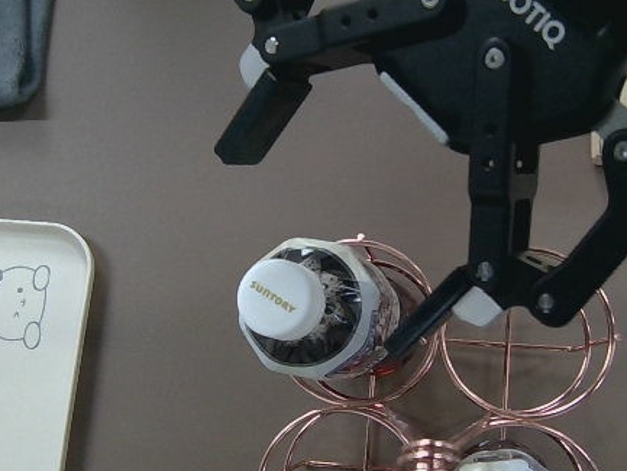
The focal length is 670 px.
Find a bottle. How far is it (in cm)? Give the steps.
Position in the image: (319, 307)
Edge pixels: (307, 378), (327, 243)
Size in the image = √((327 − 307)² + (378 − 243)²) = 136 px
Actual size ≈ 5.6 cm
Depth = focal length × actual size ÷ size in the image = 670 × 5.6 ÷ 136 = 27.6 cm
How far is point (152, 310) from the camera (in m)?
0.476
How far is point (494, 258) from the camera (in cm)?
18.2
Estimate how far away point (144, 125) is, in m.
0.499
